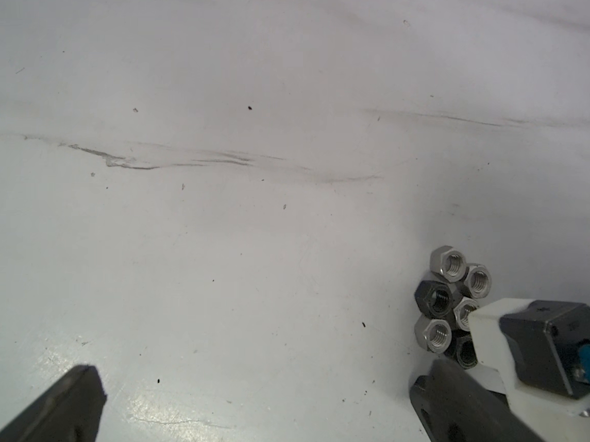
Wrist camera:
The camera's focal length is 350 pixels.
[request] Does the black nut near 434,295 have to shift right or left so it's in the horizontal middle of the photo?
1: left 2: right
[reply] 1
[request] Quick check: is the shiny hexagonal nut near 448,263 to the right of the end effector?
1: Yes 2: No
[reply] 1
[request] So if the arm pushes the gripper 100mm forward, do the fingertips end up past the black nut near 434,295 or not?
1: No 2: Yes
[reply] 1
